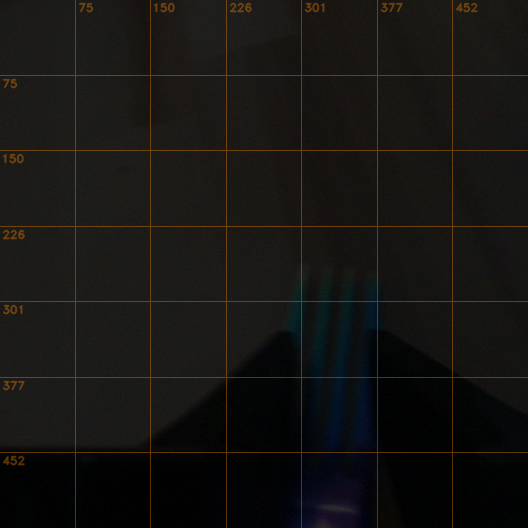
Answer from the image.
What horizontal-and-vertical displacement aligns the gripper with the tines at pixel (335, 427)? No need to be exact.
left by 1 millimetre, down by 17 millimetres

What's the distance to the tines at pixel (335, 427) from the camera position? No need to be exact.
roughly 108 millimetres

